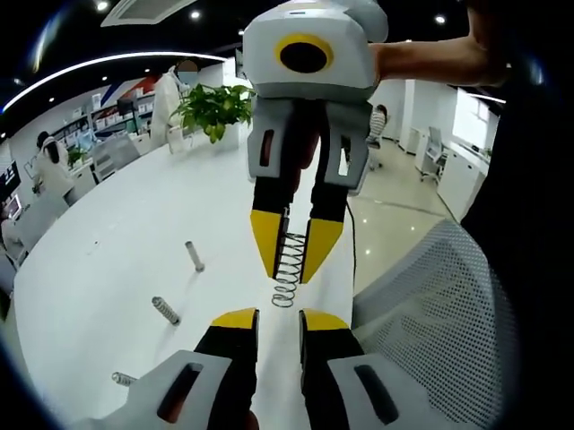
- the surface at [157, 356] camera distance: 16.0 cm
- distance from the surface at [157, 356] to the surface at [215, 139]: 76.7 cm
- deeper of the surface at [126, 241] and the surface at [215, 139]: the surface at [215, 139]
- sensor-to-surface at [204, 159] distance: 72.0 cm
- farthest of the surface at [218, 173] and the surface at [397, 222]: the surface at [397, 222]
